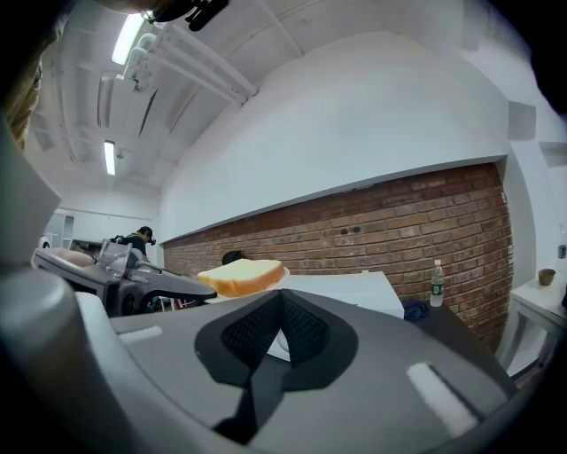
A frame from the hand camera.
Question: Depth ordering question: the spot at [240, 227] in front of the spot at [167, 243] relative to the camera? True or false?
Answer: true

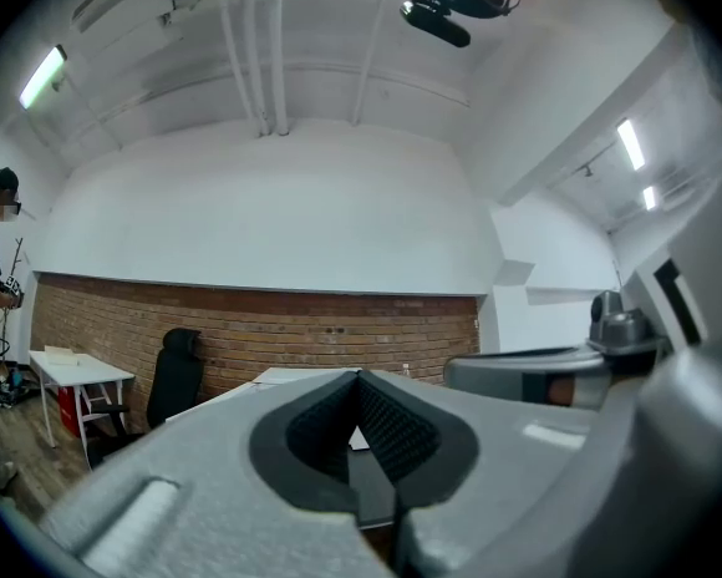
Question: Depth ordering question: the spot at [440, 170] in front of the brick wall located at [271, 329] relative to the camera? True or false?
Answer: false

